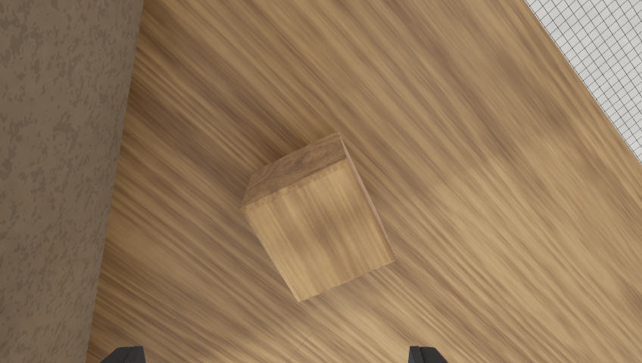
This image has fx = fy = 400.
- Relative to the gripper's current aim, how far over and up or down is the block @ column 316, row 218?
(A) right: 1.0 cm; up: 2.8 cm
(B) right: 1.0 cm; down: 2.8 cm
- (A) right: 1.0 cm; up: 2.8 cm
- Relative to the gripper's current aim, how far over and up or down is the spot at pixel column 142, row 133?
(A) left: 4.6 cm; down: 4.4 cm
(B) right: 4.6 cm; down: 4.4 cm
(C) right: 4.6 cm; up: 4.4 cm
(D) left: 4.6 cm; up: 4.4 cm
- (D) left: 4.6 cm; up: 4.4 cm
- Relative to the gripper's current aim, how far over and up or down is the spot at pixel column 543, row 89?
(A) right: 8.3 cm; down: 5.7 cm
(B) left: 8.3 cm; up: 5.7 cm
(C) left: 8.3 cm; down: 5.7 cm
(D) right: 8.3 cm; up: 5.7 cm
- (D) right: 8.3 cm; up: 5.7 cm
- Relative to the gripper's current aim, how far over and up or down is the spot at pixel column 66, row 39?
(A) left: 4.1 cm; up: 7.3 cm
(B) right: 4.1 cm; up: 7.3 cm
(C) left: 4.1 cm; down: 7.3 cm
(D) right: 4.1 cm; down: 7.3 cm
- (A) left: 4.1 cm; up: 7.3 cm
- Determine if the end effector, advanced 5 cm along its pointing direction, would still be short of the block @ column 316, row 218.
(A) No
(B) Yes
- (A) No
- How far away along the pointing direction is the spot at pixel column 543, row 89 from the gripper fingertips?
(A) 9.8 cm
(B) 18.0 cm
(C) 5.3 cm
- (C) 5.3 cm
